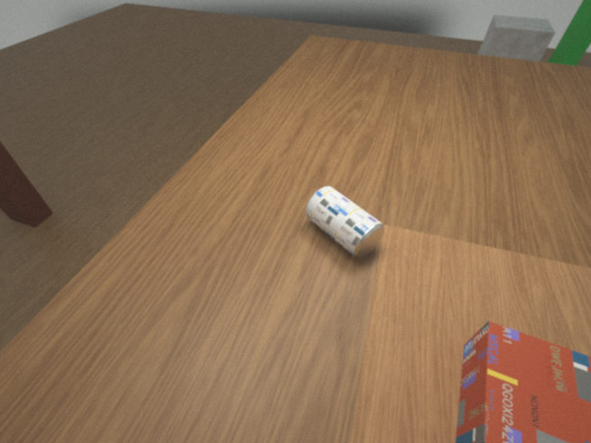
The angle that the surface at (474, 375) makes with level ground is 90°.
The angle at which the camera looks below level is 45°.
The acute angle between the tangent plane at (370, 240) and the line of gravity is 1°.
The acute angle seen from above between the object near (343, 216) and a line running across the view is 50°.
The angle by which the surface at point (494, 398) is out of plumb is 90°.
